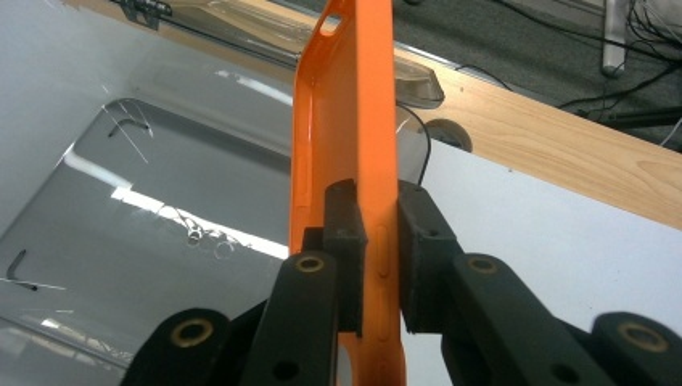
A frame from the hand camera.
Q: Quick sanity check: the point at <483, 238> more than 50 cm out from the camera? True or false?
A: False
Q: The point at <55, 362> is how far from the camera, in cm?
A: 20.2
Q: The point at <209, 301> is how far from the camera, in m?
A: 0.222
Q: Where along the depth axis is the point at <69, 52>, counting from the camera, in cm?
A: 27.9
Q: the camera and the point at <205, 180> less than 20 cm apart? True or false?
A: False
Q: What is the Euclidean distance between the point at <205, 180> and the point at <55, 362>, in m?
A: 0.136
